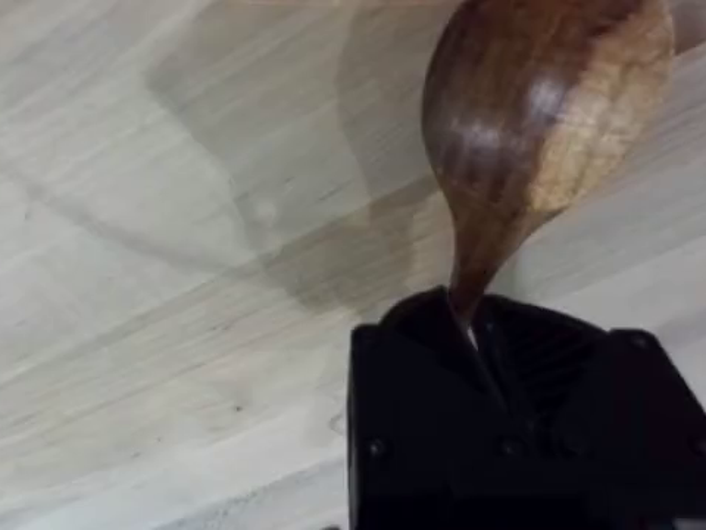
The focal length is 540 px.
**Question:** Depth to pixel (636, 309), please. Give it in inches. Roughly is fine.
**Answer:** 11

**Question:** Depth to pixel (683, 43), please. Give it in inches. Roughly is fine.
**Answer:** 8

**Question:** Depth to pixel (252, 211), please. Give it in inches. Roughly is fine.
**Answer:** 9

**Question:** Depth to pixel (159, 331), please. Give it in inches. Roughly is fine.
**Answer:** 10

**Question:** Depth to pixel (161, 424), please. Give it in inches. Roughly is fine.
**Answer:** 11

